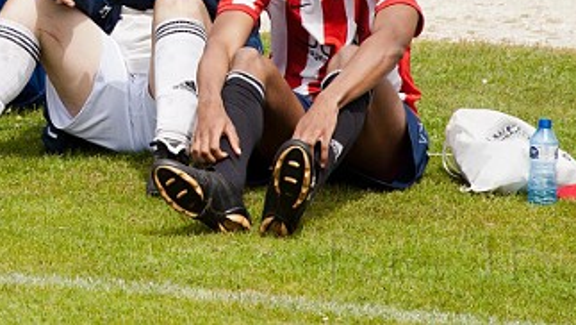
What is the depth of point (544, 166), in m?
9.669
